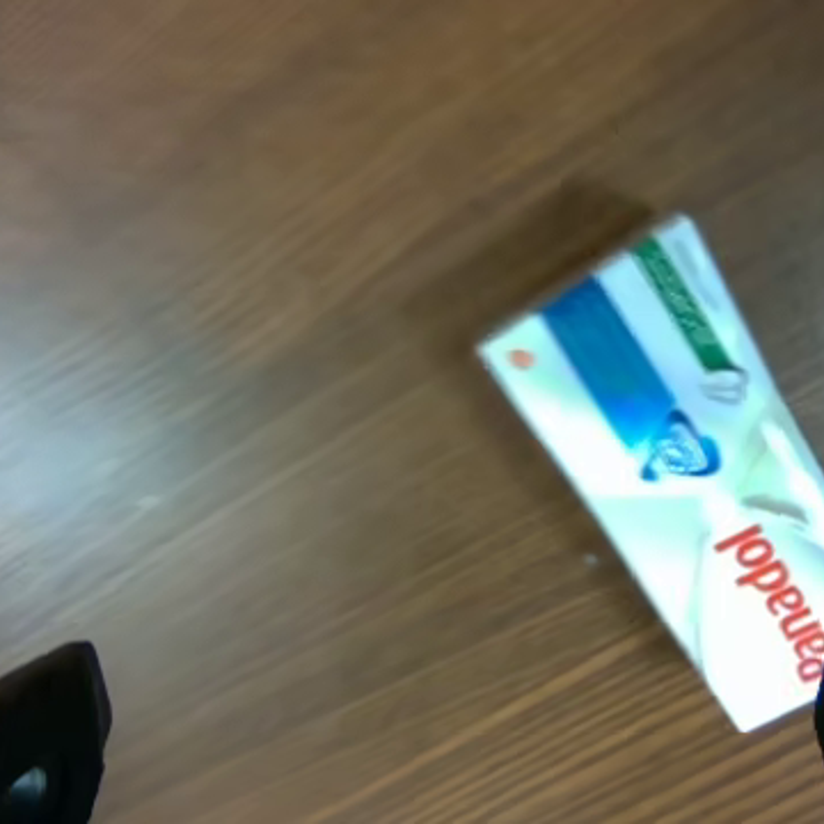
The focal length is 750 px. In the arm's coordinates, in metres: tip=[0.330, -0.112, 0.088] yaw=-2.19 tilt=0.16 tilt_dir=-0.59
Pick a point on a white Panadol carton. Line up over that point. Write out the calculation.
White Panadol carton: pixel (699, 468)
Going straight down, the gripper lands at: (484, 444)
Gap right in the image ≈ 0.046 m
Gap up in the image ≈ 0.004 m
Image right, in the arm's axes = (cos(yaw), sin(yaw)) = (cos(-2.19), sin(-2.19)) = (-0.580, -0.814)
Image up, in the arm's axes = (-sin(yaw), cos(yaw)) = (0.814, -0.580)
Move = gap right · image right + gap up · image up = 0.046 · (-0.580, -0.814) + 0.004 · (0.814, -0.580) = (-0.023, -0.040) m
Goal = tip + move = (0.330, -0.112) + (-0.023, -0.040) = (0.307, -0.152) m
Distance to move = √((-0.023)² + (-0.040)²) = 0.046 m
Lined up to begin with (within 0.02 m)? 0.046 ≥ 0.02, so no
